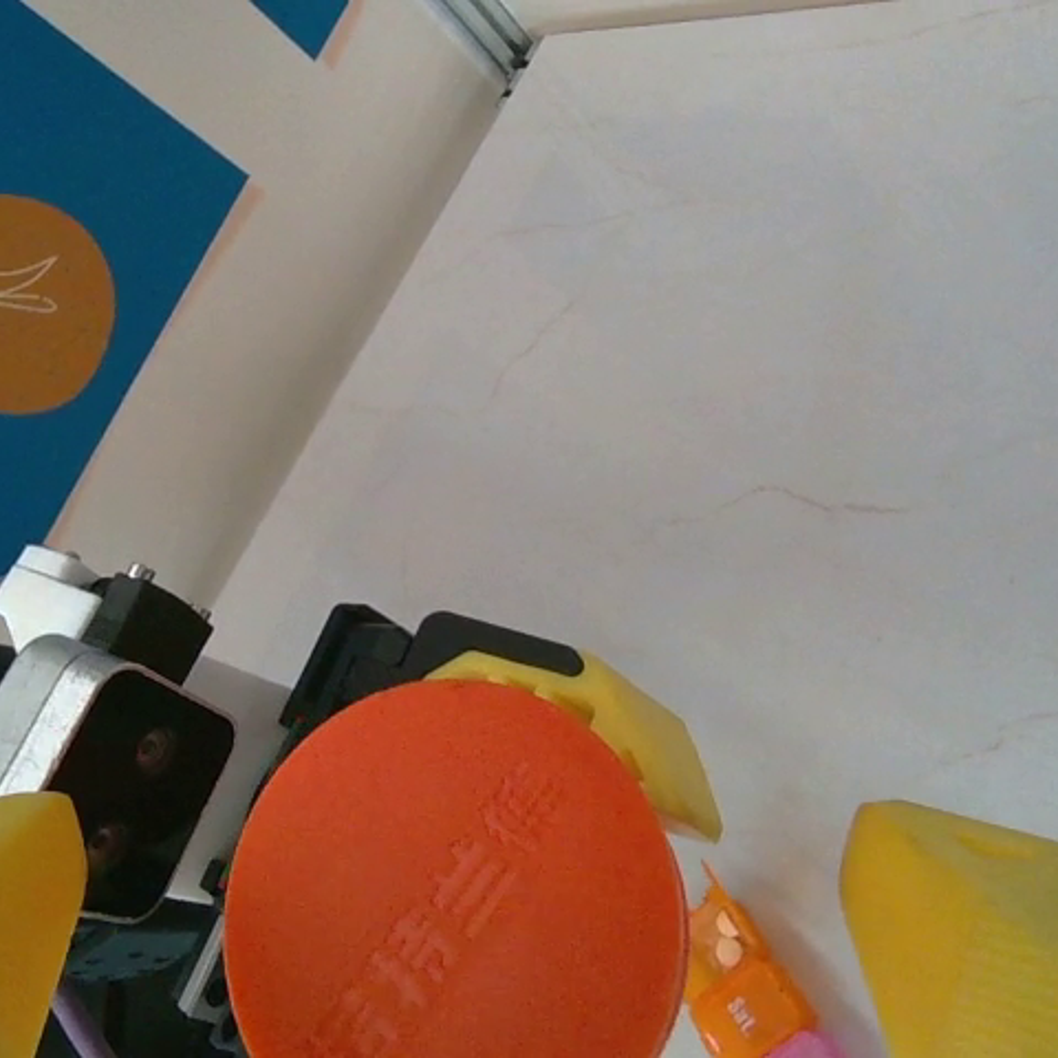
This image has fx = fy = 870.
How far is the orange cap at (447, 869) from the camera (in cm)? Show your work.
Actual size ≈ 5.0 cm
Endpoints: (232, 869), (677, 869)
Size in the image = 677 - 232 = 445 px
Distance = focal length * actual size / size in the image = 870 * 5.0 / 445 = 9.8 cm
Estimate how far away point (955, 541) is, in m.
0.366
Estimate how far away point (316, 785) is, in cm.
10.2
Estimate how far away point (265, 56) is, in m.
0.682
